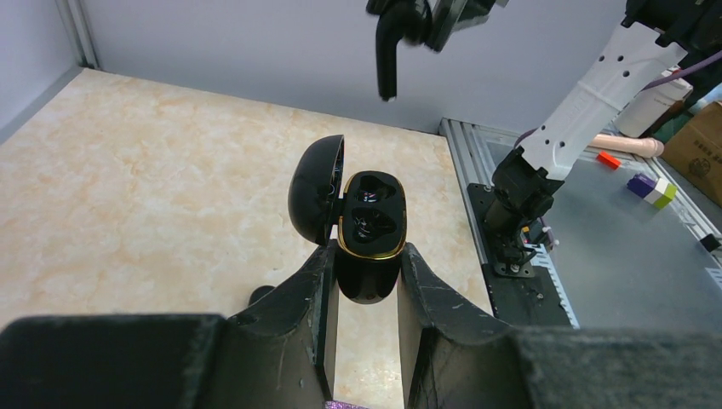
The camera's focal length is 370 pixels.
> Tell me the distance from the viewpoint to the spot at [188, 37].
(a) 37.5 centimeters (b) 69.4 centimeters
b
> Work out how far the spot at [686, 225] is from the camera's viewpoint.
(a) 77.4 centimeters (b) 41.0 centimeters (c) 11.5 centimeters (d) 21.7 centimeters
a
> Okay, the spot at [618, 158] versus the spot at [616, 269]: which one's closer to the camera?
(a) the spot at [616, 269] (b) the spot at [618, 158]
a
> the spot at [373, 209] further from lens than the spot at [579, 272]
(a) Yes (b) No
b
